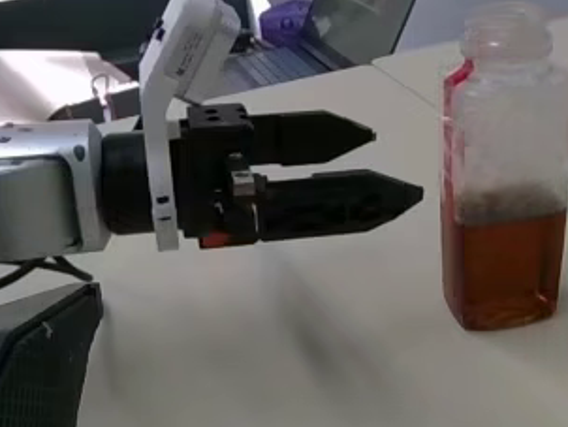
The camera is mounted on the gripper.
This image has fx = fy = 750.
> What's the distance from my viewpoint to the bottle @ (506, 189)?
approx. 335mm
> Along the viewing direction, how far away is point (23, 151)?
approx. 316mm
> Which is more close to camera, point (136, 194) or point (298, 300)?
point (136, 194)
